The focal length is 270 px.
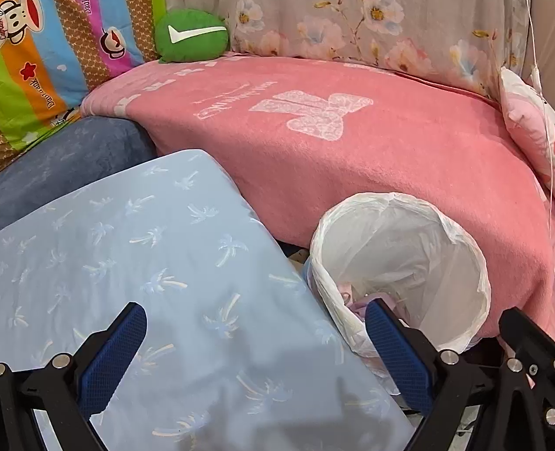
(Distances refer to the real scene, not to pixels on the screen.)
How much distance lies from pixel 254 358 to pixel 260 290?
79 millimetres

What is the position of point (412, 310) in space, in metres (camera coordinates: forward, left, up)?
(0.445, -0.257, -0.159)

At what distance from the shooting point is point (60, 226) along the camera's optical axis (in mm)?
363

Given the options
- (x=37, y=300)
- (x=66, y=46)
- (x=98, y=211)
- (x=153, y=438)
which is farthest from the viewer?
(x=66, y=46)

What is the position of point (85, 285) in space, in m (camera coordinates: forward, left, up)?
(0.286, 0.255, -0.081)

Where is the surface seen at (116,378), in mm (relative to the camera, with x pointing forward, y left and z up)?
(72, 57, -56)

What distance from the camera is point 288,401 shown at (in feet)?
0.677

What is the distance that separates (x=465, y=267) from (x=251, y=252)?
1.014 ft

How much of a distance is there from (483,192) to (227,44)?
1222mm

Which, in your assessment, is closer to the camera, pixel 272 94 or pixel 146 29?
pixel 272 94

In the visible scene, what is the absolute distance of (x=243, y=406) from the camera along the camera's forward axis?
20.3cm

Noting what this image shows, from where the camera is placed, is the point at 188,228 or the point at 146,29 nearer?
the point at 188,228

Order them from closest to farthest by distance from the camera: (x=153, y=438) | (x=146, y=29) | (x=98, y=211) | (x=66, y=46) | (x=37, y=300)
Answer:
1. (x=153, y=438)
2. (x=37, y=300)
3. (x=98, y=211)
4. (x=66, y=46)
5. (x=146, y=29)

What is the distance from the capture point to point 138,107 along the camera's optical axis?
0.657 meters

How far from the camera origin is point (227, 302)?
0.924 ft

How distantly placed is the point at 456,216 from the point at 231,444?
0.408 m

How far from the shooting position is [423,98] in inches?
24.84

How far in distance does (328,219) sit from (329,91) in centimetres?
45.7

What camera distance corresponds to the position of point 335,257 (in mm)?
421

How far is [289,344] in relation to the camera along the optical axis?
0.811 ft

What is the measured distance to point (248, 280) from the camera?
0.994 ft

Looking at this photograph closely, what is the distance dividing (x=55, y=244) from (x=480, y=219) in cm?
68.2

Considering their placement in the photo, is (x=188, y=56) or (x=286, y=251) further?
(x=188, y=56)
